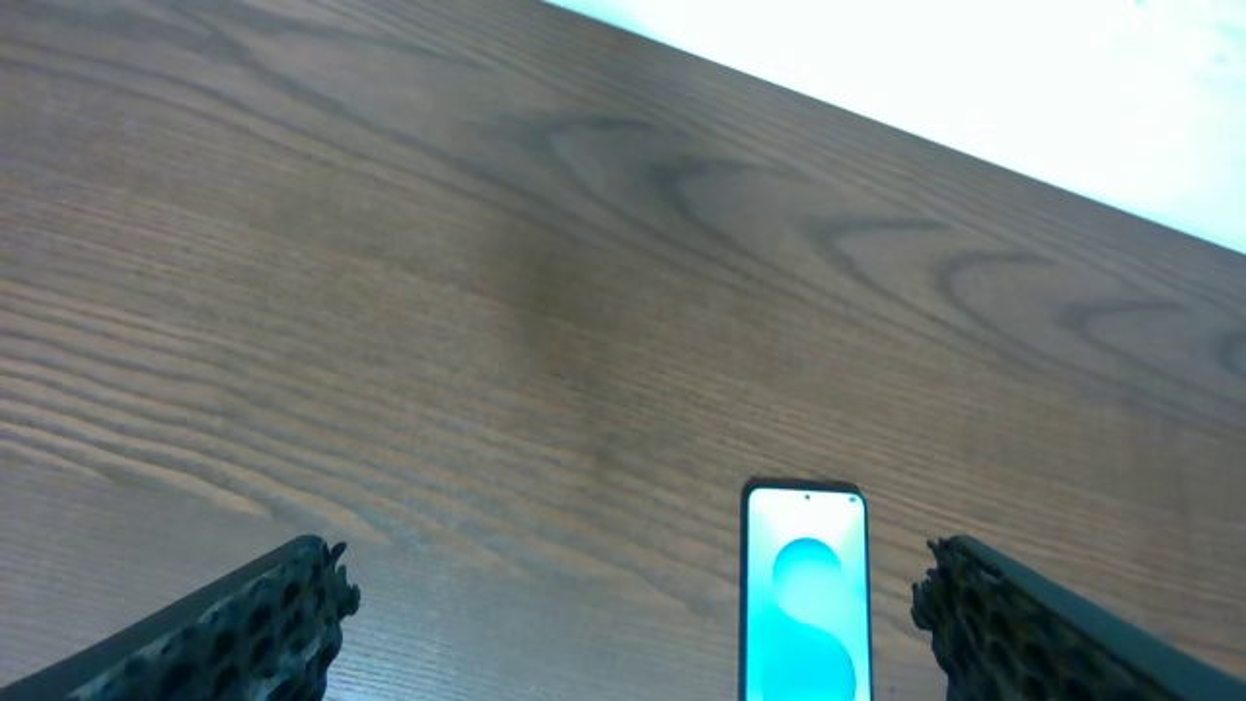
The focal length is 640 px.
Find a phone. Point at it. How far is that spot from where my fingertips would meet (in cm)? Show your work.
Where the fingertips would meet: pixel (620, 575), depth ~ 9.5 cm
Phone: pixel (806, 655), depth ~ 34.5 cm
Forward = object depth - fingertip depth = 34.5 - 9.5 = 25.0 cm
Right of the fingertips ~ 10.0 cm
Down from the fingertips ~ 13.3 cm
Distance = sqrt(forward**2 + right**2 + down**2) = sqrt(25.0**2 + 10.0**2 + 13.3**2) = 30.0 cm
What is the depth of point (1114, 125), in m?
0.41
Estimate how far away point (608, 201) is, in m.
0.39
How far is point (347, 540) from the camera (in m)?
0.32
